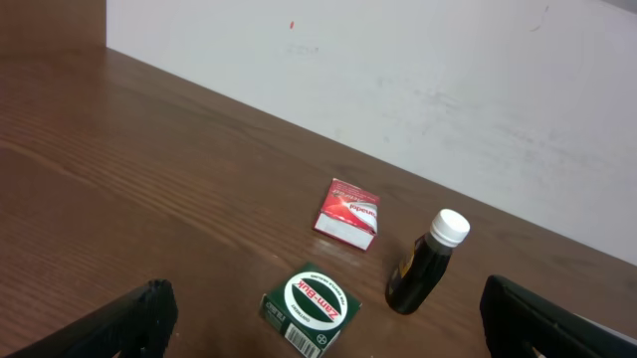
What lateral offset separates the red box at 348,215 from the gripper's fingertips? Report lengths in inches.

right 1.2 in

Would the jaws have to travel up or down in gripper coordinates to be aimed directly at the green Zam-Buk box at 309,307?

down

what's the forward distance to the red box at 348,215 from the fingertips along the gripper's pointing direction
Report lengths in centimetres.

24.6 cm

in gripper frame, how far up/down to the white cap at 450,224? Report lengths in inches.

down 3.3 in

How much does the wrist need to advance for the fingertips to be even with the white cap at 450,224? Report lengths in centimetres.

16.2 cm

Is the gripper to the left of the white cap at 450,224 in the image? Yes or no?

yes

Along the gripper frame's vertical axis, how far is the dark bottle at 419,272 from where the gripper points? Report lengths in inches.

down 5.4 in

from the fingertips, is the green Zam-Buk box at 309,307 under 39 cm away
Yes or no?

yes

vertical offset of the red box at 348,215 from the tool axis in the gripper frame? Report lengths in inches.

down 5.1 in

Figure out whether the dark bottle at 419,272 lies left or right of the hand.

right

